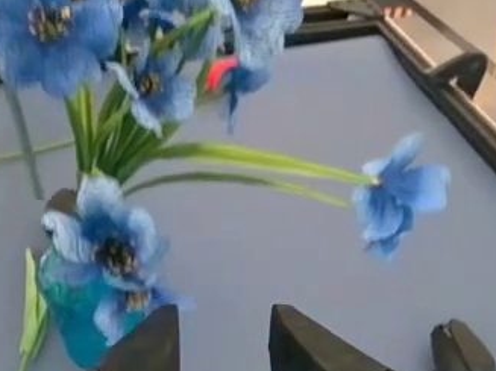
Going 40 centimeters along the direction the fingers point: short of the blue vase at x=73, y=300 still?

no

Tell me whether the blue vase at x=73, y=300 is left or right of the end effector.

I'd say left.

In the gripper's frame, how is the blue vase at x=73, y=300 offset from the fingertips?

You'd move 7.5 centimeters to the left, 8.2 centimeters down and 17.3 centimeters forward.

